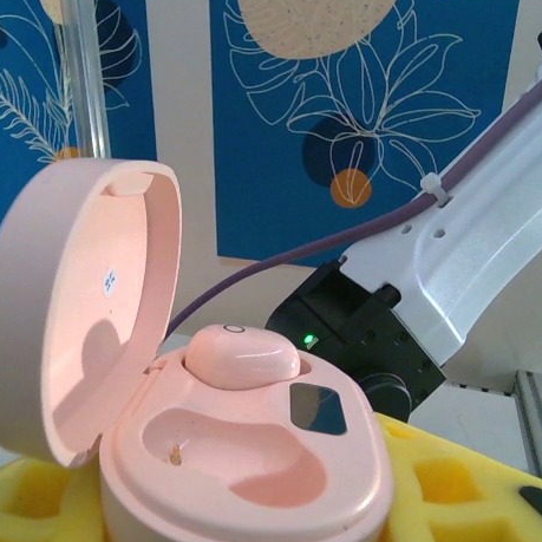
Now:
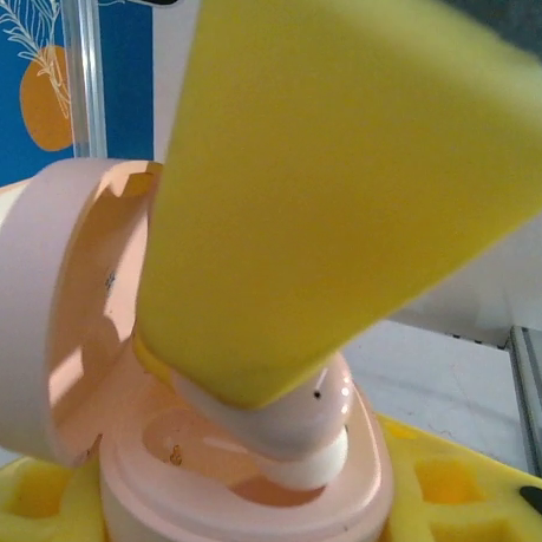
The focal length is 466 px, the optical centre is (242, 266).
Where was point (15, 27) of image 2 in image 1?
[35, 137]
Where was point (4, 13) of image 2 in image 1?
[25, 127]
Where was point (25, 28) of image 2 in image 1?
[43, 137]
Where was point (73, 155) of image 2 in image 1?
hidden
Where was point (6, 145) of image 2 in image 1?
hidden
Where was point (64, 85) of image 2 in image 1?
hidden
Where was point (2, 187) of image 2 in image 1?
hidden
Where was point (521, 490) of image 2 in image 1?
on the gripper
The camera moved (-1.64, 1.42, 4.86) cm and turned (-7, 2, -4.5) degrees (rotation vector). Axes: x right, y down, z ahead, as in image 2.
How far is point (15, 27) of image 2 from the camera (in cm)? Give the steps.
In image 1: (35, 137)
Lens distortion: small
With the camera's turn undone = (35, 137) rotated by (7, -2, 4.5) degrees = (19, 53)
Shift in y = 53 - 27 = 26 px
Pixels from centre = 53 - 266 = -213 px
Depth = (focal length * move down - pixels from centre * move ahead) / shift = (466 * 1.42 - (-213) * 4.86) / 26 = (661.72 - (-1035.18)) / 26 = 1696.9 / 26 = 65.3 cm
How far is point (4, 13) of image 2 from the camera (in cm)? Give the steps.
In image 1: (25, 127)
Lens distortion: small
With the camera's turn undone = (25, 127) rotated by (7, -2, 4.5) degrees = (8, 41)
Shift in y = 41 - 13 = 28 px
Pixels from centre = 41 - 266 = -225 px
Depth = (focal length * move down - pixels from centre * move ahead) / shift = (466 * 1.42 - (-225) * 4.86) / 28 = (661.72 - (-1093.5)) / 28 = 1755.22 / 28 = 62.7 cm
